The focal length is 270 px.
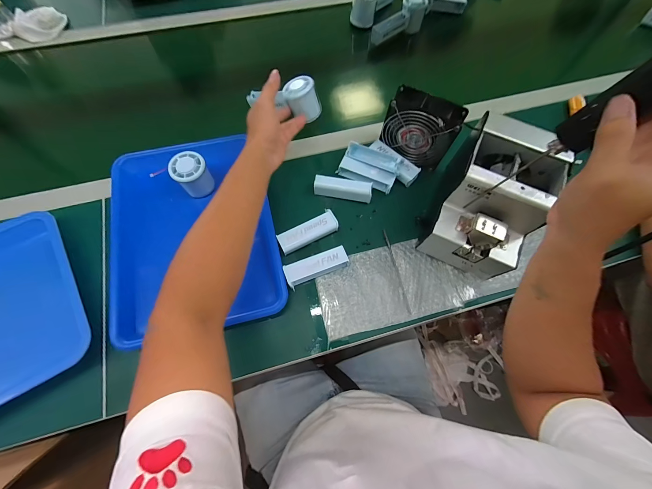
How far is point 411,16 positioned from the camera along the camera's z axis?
25.41 inches

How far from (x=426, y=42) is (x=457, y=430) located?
1219 millimetres

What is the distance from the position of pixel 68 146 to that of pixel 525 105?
128.8cm

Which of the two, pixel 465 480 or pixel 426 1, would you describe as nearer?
pixel 465 480

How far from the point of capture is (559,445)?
264 millimetres

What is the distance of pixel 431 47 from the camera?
1.03 m

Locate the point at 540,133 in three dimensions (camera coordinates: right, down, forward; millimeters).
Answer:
(282, -147, 361)

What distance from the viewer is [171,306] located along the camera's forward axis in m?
0.26

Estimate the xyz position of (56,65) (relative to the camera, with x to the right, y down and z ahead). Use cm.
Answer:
(-83.0, -55.0, 84.3)

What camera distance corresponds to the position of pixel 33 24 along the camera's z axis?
24.70 inches

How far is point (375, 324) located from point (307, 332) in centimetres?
10.4

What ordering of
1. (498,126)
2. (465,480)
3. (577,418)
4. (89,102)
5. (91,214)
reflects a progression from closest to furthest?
(465,480)
(577,418)
(498,126)
(91,214)
(89,102)

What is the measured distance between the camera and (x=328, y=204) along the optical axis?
49.0 centimetres

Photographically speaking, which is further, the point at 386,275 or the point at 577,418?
the point at 386,275

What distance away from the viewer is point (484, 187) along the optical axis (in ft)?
1.14

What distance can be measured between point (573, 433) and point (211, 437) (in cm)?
32.5

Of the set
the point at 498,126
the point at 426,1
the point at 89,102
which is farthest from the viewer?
the point at 89,102

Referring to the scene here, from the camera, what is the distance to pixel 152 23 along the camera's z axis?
72.1 cm

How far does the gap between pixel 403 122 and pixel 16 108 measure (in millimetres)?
1098

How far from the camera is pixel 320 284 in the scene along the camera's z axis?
44.2 centimetres

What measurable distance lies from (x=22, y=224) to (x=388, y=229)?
59.6 cm

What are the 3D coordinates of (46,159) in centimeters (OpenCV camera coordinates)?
(-90.9, -27.4, 89.0)

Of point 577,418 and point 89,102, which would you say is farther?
point 89,102
